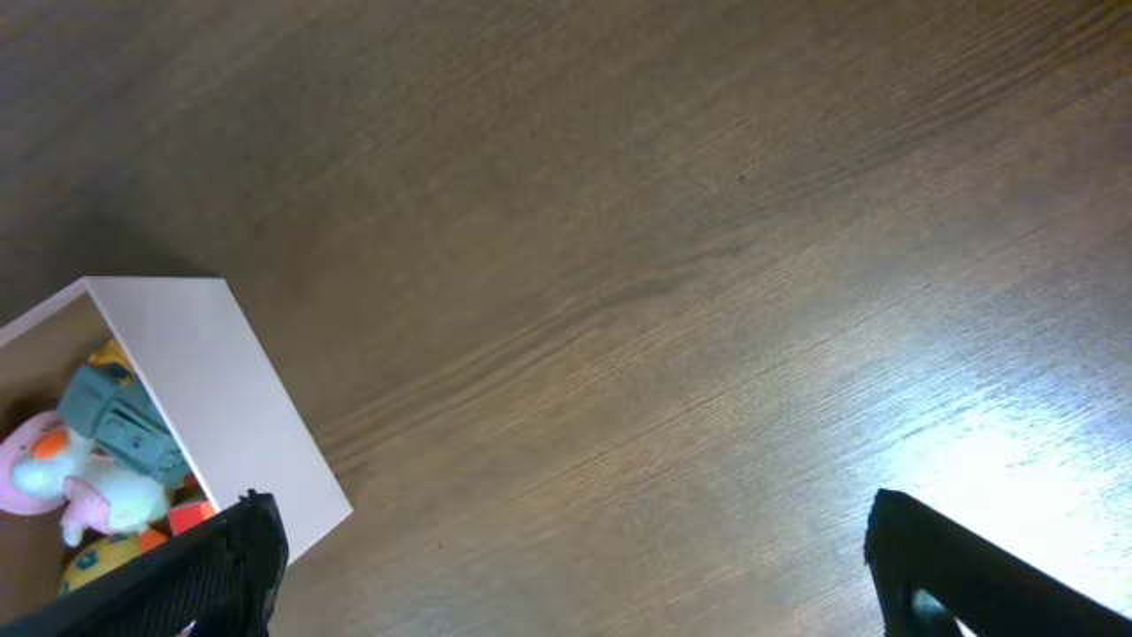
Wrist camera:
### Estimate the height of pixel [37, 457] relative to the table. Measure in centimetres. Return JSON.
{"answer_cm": 5.0}

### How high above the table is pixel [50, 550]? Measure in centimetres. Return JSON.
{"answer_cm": 3.1}

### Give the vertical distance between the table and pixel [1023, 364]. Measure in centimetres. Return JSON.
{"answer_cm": 0.0}

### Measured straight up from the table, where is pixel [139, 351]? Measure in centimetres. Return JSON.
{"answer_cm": 9.9}

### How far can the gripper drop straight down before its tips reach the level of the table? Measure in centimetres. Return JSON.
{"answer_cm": 27.6}

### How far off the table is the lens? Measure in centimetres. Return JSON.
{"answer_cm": 36.8}

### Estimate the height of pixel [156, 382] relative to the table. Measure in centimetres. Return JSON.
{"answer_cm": 9.9}

